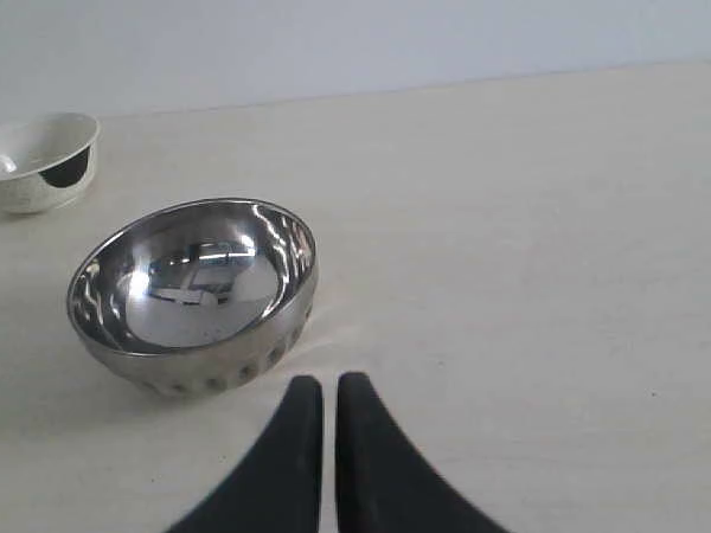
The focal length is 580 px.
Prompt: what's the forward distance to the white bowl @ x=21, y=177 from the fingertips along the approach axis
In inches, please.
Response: 14.5 inches

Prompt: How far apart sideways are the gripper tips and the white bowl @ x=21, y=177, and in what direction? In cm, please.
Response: 24.2 centimetres to the left

